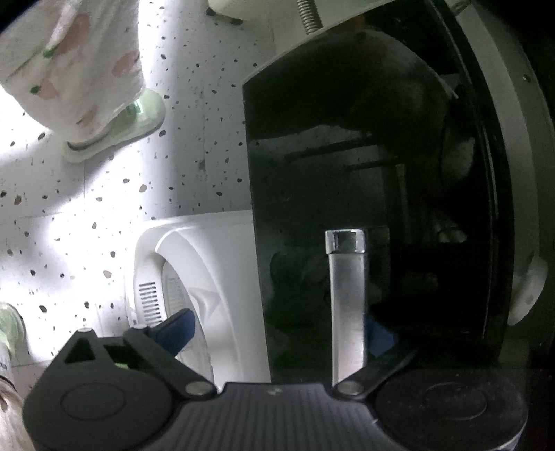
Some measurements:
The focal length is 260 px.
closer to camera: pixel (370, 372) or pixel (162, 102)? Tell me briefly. Should be pixel (370, 372).
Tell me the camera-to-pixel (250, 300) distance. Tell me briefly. It's about 31.9 cm away.
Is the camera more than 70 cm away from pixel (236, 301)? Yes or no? no
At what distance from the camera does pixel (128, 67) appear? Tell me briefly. Somewhere near 24.9 cm.
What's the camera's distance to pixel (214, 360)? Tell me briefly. Roughly 31.2 cm.
